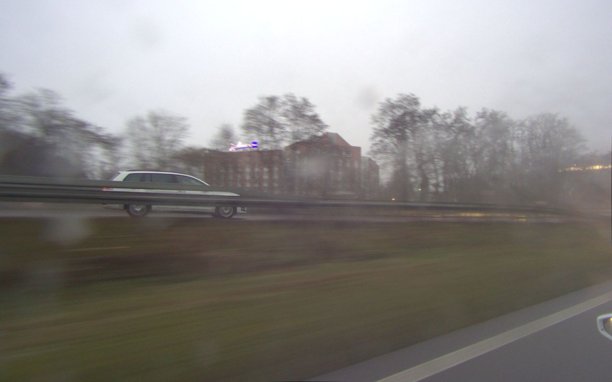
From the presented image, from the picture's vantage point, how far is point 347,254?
8167 mm

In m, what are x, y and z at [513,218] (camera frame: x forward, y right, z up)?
(14.15, 9.26, -1.09)

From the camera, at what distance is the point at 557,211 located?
51.4 feet

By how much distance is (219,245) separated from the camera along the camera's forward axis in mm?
7042

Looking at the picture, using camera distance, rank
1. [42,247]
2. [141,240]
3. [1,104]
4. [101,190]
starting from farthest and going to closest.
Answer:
[1,104] > [101,190] > [141,240] > [42,247]

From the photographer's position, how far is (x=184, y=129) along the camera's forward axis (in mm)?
44560

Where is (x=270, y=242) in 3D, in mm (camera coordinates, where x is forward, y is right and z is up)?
(7517, -907, -1135)

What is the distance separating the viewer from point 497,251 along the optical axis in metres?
8.81

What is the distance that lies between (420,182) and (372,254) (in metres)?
52.6

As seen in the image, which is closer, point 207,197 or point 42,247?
point 42,247

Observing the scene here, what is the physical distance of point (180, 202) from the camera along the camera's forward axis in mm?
8067

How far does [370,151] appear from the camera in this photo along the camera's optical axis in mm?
62738

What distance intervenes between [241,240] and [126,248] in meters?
2.32

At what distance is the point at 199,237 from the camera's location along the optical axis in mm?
7129

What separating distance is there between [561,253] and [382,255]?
4853mm

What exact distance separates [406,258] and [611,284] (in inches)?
141

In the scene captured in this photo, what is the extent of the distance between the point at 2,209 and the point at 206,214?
3954 mm

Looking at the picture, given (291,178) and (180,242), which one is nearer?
(180,242)

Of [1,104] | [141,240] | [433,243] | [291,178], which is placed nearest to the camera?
[141,240]

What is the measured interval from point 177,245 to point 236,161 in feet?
107

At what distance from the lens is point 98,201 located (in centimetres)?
732

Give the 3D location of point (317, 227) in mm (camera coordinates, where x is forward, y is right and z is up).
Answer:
(8993, 278, -938)
